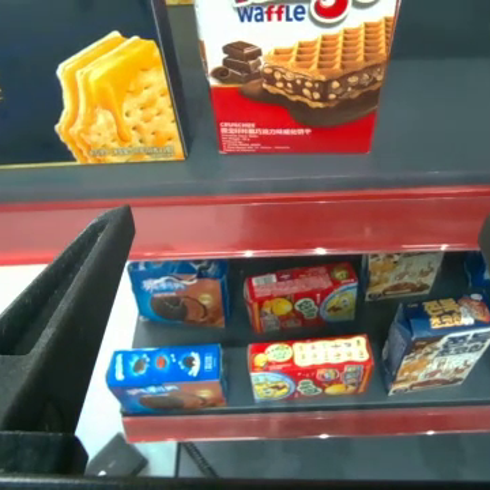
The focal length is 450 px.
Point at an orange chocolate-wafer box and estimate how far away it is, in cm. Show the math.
Position in the image: (293, 52)
Opposite edges: (208, 76), (385, 76)
Apparent size = 385 − 208 = 177 px
Real size ≈ 9.6 cm
Depth = focal length × real size / apparent size = 450 × 9.6 / 177 = 24.4 cm
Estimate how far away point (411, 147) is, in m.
0.282
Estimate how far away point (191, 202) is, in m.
0.264
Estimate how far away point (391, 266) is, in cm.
57.7
